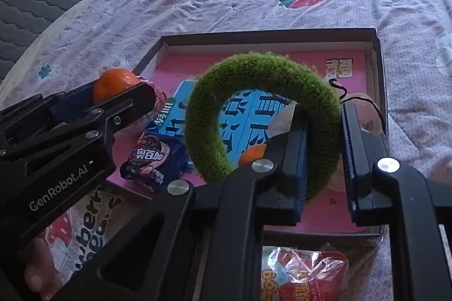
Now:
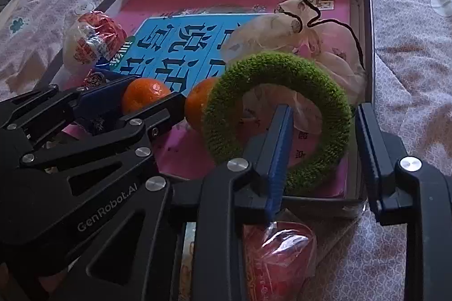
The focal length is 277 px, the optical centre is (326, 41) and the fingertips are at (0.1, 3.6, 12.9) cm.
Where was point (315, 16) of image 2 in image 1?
[341, 95]
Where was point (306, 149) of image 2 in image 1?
[338, 198]
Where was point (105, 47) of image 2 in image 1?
[150, 110]
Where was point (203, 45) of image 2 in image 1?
[242, 110]
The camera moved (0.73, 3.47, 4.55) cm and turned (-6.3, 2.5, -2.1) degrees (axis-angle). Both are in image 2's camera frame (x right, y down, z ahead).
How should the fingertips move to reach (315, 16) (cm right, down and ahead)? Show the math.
Match in image 1: (341, 95)
Lens distortion: small
Without the rotation = (341, 95) rotated by (6.3, -2.5, 2.1) degrees = (327, 64)
Shift in y = 64 - 16 = 48 px
Pixels from centre = 64 - 41 = 23 px
Depth = (focal length × move down - pixels from centre × move ahead) / shift = (277 × 3.47 - 23 × 4.55) / 48 = (961.19 - 104.65) / 48 = 856.54 / 48 = 17.8 cm
Right of the camera = (x - centre x) × depth / focal length = (315 - 326) × 17.8 / 277 = -0.7 cm
Down from the camera = (y - centre y) × depth / focal length = (16 - 41) × 17.8 / 277 = -1.6 cm
From the fingertips = (right, down, depth) - fingertips = (-0.7, -1.6, 17.8) - (0.1, 3.6, 12.9) = (-0.8, -5.2, 4.9) cm
Would the fingertips close on that exact spot? no
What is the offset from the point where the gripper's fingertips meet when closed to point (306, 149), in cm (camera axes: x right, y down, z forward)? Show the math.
Match in image 1: (338, 198)
Lens distortion: too large to triangulate
Estimated depth ≈ 15.1 cm
Right of the camera ≈ -1.2 cm
Down from the camera ≈ 6.2 cm
From the fingertips = (right, down, depth) - fingertips = (-1.2, 6.2, 15.1) - (0.1, 3.6, 12.9) = (-1.3, 2.6, 2.2) cm
Would the fingertips close on that exact spot? no
